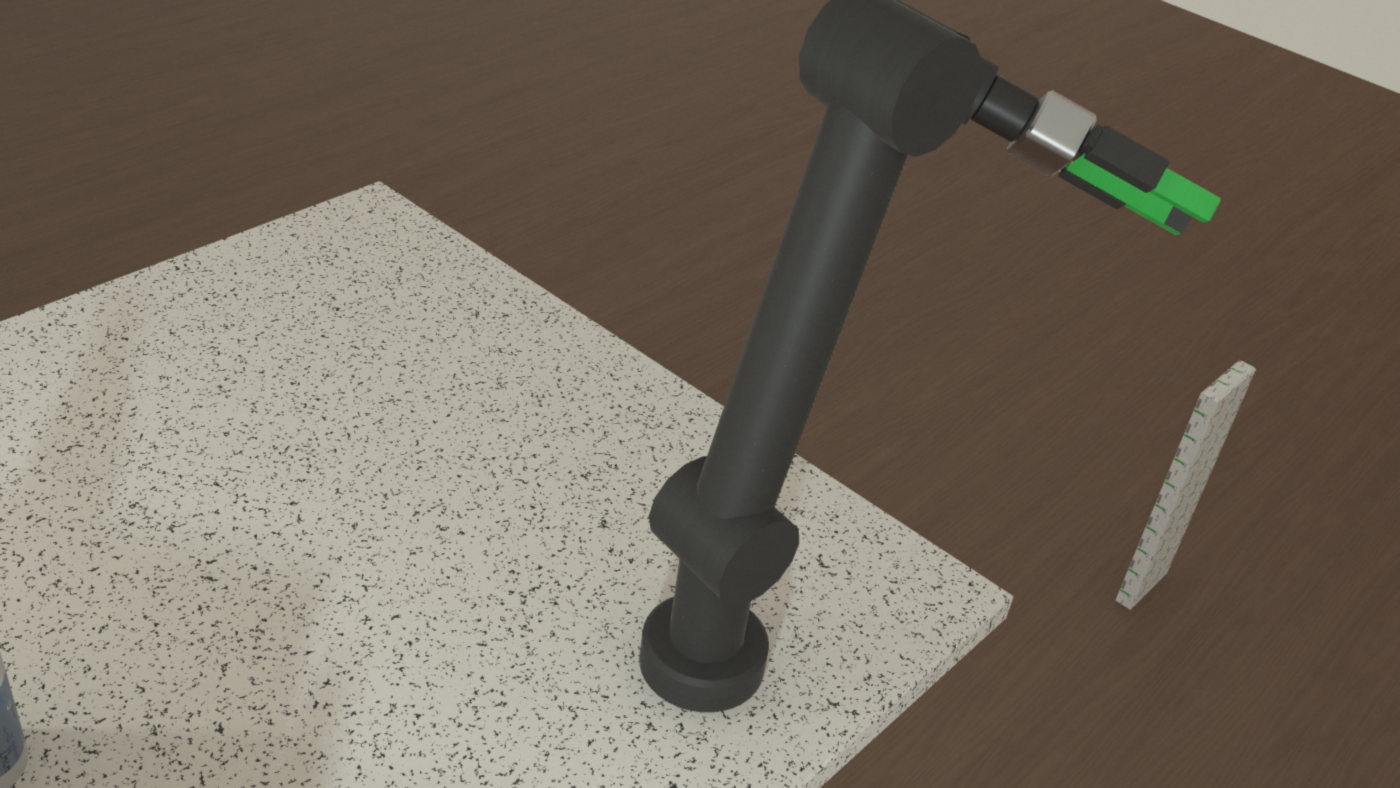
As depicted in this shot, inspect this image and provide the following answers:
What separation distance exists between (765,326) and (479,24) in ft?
11.21

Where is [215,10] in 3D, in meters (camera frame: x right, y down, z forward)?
(-1.346, -1.065, 3.982)

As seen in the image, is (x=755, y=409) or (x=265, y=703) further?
(x=265, y=703)

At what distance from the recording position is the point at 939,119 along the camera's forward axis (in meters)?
0.83

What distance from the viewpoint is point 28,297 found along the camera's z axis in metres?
2.87

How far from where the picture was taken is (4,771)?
93.1 centimetres

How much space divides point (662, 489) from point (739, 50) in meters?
3.34

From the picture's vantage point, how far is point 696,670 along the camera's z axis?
3.412ft

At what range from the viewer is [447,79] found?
3.81 meters

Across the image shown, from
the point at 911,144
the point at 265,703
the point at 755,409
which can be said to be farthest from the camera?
the point at 265,703

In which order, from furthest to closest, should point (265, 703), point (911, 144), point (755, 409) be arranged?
1. point (265, 703)
2. point (755, 409)
3. point (911, 144)

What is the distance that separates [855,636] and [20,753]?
602 millimetres

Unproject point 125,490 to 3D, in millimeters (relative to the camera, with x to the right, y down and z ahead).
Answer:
(-469, 79, 1170)

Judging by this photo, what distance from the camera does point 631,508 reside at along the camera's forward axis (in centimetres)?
121.9

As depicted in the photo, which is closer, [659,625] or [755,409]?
[755,409]

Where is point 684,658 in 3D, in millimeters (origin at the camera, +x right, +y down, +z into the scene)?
(-11, 193, 1048)

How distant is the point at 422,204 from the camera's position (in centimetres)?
330.3

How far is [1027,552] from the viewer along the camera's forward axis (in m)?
2.60

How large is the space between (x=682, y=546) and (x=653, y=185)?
258.1cm

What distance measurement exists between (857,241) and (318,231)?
0.81 meters

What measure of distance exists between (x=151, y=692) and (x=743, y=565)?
43.1 cm

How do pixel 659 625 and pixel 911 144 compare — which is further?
pixel 659 625

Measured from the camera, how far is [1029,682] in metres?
2.35
